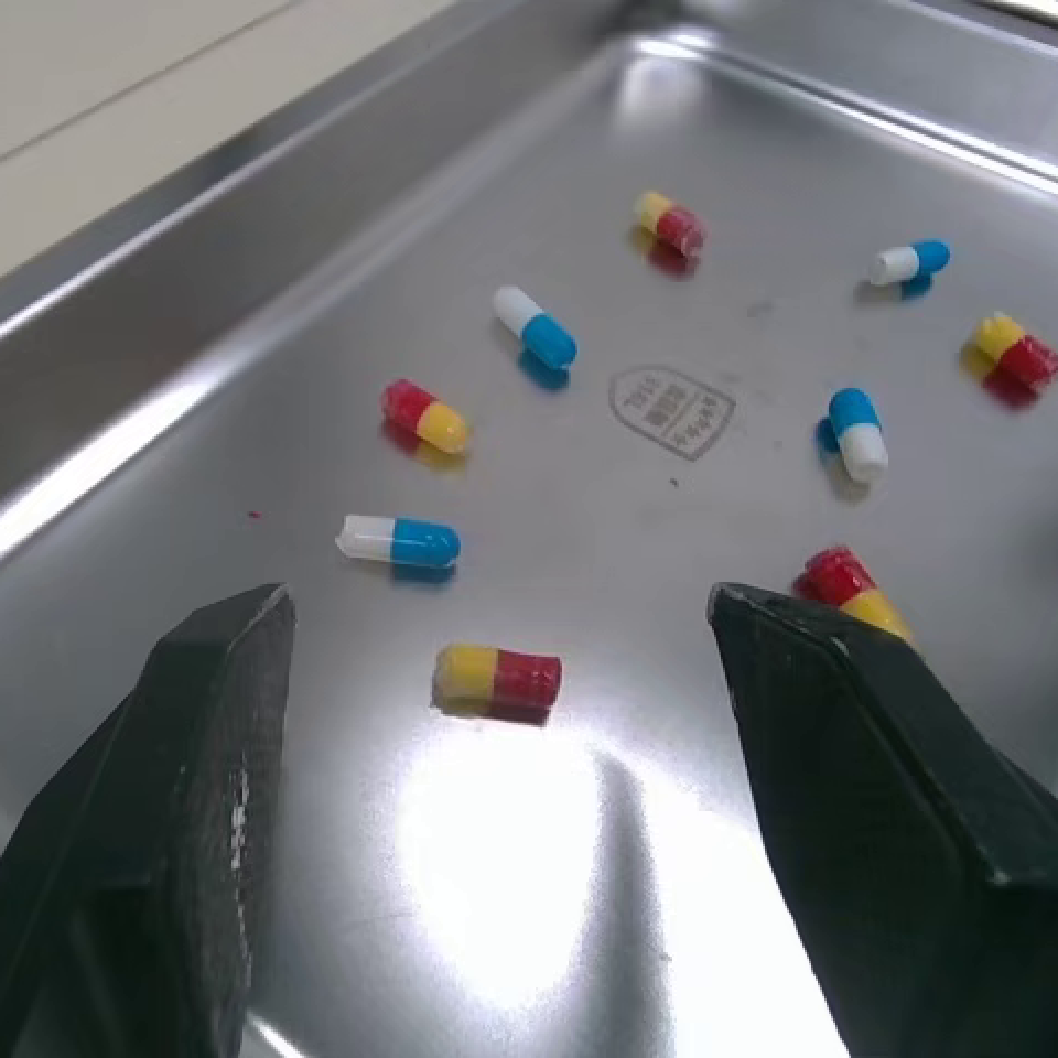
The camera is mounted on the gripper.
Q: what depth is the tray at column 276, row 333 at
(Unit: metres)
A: approx. 0.173 m
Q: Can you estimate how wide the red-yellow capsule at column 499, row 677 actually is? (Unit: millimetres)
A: approx. 11 mm
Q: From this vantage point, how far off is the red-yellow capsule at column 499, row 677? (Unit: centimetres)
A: approx. 12.7 cm
